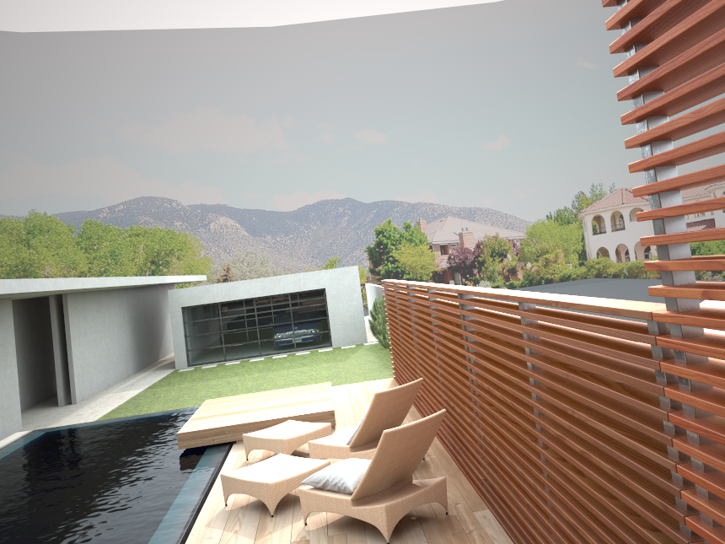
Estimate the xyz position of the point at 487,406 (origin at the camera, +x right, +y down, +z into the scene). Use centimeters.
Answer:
(93, 99, 562)

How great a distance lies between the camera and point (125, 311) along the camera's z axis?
26687 mm

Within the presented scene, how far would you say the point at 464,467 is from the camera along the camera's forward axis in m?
7.03

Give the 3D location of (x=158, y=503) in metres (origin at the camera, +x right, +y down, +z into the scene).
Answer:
(-1.99, 2.24, 7.63)

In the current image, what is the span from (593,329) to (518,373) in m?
1.70

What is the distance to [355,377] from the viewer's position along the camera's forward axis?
18637 millimetres

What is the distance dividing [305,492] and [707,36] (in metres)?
5.05

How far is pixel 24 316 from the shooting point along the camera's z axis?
70.7 ft

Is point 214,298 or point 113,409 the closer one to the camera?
point 113,409

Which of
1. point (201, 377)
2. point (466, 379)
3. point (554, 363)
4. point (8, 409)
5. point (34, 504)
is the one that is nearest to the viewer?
point (554, 363)

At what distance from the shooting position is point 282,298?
2721 centimetres

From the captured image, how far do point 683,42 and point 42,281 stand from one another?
1462 cm

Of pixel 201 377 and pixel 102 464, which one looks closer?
pixel 102 464

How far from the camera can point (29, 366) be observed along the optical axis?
21631 millimetres

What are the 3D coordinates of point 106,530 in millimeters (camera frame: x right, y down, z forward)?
(-2272, 2284, 6984)

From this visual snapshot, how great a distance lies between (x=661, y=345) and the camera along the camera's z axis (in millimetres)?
2522

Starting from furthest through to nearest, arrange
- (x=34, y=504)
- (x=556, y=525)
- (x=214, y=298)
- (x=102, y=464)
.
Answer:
1. (x=214, y=298)
2. (x=102, y=464)
3. (x=34, y=504)
4. (x=556, y=525)

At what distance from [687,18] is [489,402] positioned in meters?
4.09

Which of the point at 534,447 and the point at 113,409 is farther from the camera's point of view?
the point at 113,409

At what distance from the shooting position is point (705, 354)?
2.23 meters

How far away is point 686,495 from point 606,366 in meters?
0.69

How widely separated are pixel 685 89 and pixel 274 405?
936 centimetres

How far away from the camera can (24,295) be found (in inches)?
662
